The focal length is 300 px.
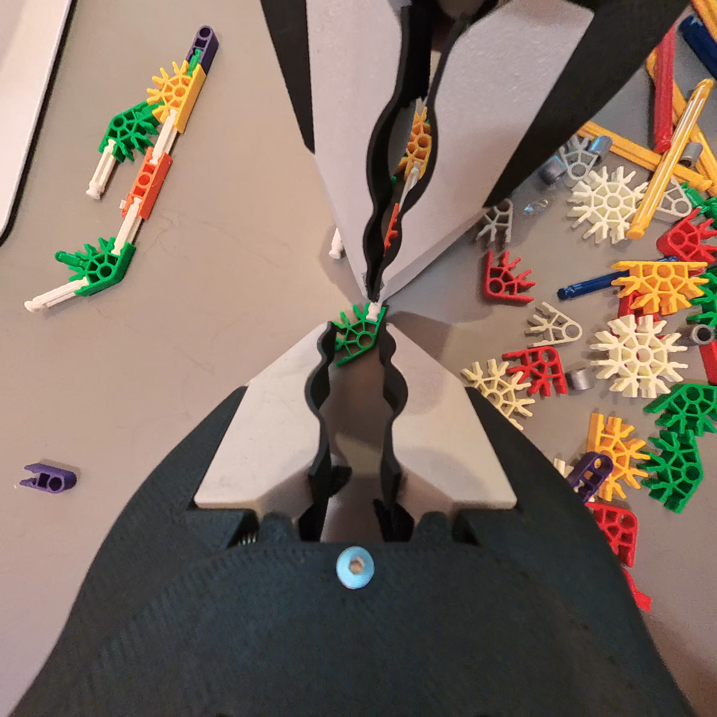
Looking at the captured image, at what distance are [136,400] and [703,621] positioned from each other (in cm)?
28.6

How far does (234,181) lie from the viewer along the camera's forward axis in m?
0.166

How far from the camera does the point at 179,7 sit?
0.177 meters

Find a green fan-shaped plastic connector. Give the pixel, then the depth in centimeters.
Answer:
[354, 339], 15.0 centimeters

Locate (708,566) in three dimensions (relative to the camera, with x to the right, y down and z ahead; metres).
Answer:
(0.158, 0.093, 0.135)

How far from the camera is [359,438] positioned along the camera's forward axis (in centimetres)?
15.0

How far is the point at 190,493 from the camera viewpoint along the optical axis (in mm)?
64

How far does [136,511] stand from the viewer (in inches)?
2.40

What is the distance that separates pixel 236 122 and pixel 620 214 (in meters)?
0.210

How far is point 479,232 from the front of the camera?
15.5cm

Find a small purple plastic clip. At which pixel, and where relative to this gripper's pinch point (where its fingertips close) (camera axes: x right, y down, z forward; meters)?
[48, 479], offset (-0.158, 0.077, 0.002)

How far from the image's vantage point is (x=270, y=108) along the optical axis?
0.554 ft

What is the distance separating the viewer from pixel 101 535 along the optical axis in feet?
0.496

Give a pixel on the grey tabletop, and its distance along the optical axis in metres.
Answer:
[232,368], 0.156 metres

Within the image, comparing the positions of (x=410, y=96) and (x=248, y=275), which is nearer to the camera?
(x=410, y=96)

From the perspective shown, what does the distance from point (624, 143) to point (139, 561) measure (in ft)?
0.797

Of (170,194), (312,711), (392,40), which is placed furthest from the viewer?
(170,194)

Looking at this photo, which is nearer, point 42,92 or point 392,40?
point 392,40

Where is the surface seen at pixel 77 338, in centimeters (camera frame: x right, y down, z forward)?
(-15.1, -1.1, 16.2)

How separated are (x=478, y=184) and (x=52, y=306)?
0.218m
